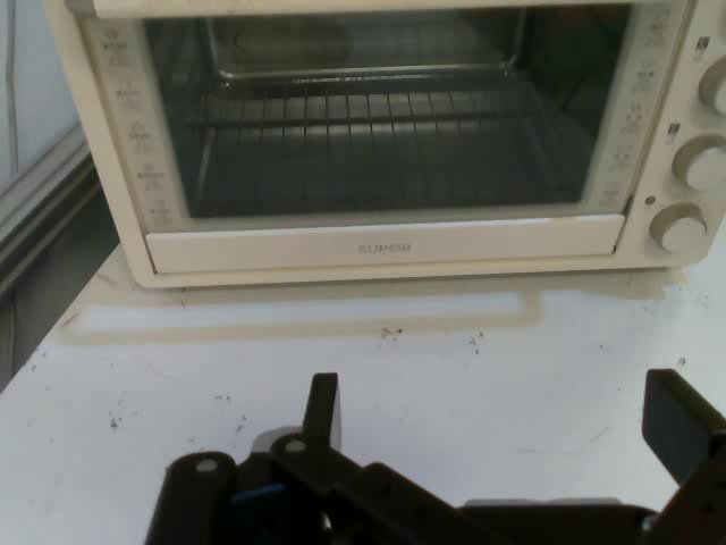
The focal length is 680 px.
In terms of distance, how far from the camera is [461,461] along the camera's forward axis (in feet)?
1.608

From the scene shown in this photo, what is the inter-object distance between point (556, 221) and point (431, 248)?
0.106 meters

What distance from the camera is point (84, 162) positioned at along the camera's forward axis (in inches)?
33.20

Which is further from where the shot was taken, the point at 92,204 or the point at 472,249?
the point at 92,204

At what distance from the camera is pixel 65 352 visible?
1.920ft

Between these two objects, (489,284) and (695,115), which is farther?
(489,284)

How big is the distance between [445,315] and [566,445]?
0.521ft

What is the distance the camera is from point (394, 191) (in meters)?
0.602

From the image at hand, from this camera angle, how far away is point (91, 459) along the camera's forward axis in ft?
1.635

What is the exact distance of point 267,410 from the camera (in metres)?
0.530

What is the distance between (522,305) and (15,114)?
25.10 inches

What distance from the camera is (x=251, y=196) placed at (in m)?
0.596

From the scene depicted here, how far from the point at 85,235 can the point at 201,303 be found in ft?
1.083

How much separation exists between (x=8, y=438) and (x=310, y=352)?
234mm

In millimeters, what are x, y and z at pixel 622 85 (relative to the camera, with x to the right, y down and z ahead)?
(186, -134, 500)

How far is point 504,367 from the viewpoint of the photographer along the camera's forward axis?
55.9 cm

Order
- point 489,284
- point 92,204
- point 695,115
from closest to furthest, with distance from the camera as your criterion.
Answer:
point 695,115 < point 489,284 < point 92,204

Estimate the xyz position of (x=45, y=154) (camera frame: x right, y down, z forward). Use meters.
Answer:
(-0.392, -0.144, 0.855)

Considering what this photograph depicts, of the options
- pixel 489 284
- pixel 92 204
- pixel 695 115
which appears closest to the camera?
pixel 695 115

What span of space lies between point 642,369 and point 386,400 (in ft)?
0.676

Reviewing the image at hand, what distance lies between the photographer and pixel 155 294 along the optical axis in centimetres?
64.0

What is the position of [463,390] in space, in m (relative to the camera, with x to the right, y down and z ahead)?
(0.078, 0.093, 0.541)

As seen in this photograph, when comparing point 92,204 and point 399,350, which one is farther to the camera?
point 92,204
